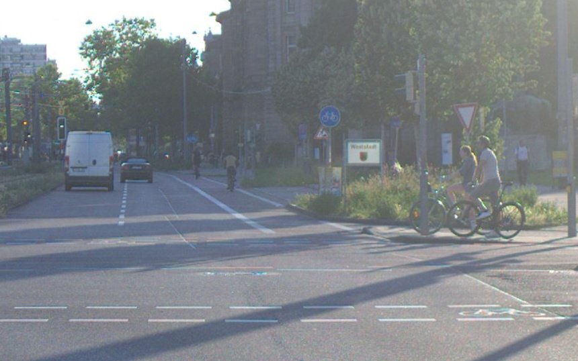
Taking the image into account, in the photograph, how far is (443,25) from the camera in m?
58.9

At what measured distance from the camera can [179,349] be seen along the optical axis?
18.1 m

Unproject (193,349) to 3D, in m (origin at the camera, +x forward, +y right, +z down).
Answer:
(18.07, -0.75, 1.33)

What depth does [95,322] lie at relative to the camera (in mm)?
20738

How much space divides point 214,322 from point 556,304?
14.2ft

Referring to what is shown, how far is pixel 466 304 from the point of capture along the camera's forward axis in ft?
77.4

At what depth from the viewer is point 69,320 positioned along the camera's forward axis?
21255mm

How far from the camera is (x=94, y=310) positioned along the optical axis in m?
22.6

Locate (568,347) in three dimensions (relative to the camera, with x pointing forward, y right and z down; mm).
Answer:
(18408, 2219, 1317)

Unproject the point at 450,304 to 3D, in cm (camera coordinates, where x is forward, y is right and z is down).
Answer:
(2361, 165, 126)

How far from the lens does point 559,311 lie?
22.4 m

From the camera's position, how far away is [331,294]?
985 inches

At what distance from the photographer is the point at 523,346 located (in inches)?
725
